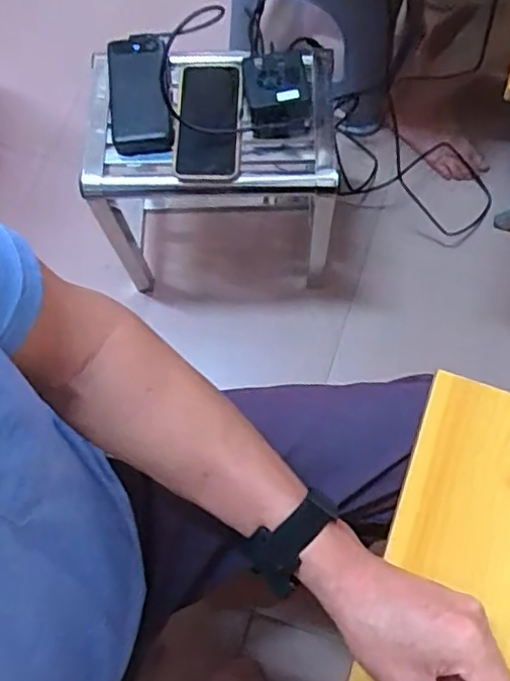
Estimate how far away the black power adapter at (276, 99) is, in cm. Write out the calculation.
Opposite edges: (276, 52), (276, 138)
Actual size ≈ 10.2 cm
Size in the image = 138 − 52 = 86 px
Focal length ≈ 630 px
Distance from the camera = focal length × actual size ÷ size in the image = 630 × 10.2 ÷ 86 = 74.7 cm
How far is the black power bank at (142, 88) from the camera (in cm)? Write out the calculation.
Opposite edges: (131, 35), (145, 154)
Actual size ≈ 14.1 cm
Size in the image = √((145 − 131)² + (154 − 35)²) = 120 px
Distance from the camera = focal length × actual size ÷ size in the image = 630 × 14.1 ÷ 120 = 74.0 cm
